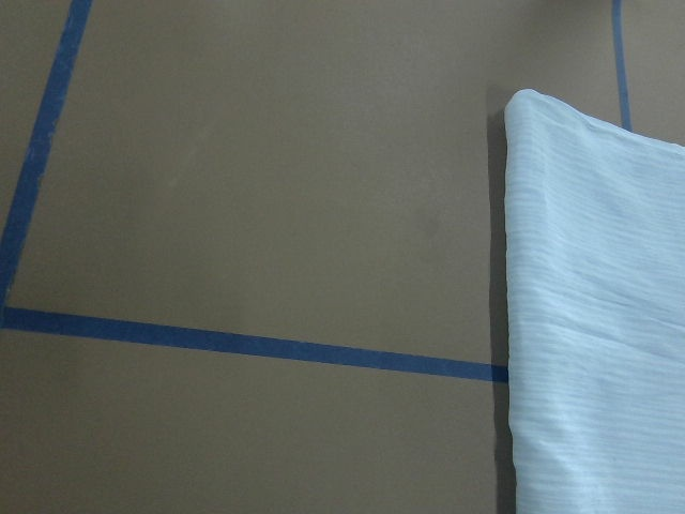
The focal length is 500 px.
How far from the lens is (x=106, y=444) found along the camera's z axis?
0.223 m

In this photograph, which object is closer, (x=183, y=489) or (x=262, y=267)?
(x=183, y=489)

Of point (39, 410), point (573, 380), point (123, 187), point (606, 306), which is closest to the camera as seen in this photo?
point (39, 410)

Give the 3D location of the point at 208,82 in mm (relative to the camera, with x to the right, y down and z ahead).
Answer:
(-77, -101, 285)

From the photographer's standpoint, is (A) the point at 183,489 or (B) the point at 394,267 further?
(B) the point at 394,267

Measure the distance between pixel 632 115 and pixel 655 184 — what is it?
60 millimetres

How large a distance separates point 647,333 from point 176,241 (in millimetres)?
317

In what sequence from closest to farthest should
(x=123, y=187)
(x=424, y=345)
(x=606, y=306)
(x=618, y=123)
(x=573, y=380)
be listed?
(x=123, y=187) → (x=424, y=345) → (x=573, y=380) → (x=606, y=306) → (x=618, y=123)

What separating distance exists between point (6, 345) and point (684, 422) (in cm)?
40.4

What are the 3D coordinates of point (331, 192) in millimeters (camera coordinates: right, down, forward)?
(-7, -40, 292)

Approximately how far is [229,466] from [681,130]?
438 millimetres

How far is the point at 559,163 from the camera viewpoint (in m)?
0.353

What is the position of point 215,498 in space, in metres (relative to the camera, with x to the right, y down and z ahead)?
(-0.059, 0.111, 0.232)

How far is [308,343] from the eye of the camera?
0.265 m

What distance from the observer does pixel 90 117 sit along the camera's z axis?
0.258 m

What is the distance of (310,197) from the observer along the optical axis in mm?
287

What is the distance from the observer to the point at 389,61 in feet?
1.091

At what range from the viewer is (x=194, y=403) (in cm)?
23.9

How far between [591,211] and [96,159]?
323 mm

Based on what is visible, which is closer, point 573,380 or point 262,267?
point 262,267

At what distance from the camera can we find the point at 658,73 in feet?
1.398

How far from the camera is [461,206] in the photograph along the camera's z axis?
32.1 centimetres

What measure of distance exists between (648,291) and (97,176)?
366mm
